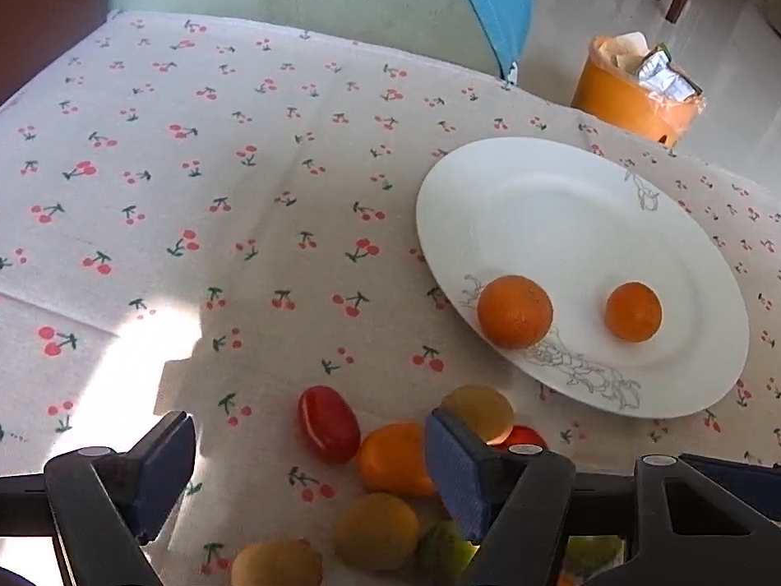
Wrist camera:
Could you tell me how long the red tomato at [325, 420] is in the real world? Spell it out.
three centimetres

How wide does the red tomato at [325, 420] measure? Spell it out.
two centimetres

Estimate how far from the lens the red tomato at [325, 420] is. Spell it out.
twenty-two centimetres

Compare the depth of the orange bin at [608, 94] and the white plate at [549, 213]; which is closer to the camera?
the white plate

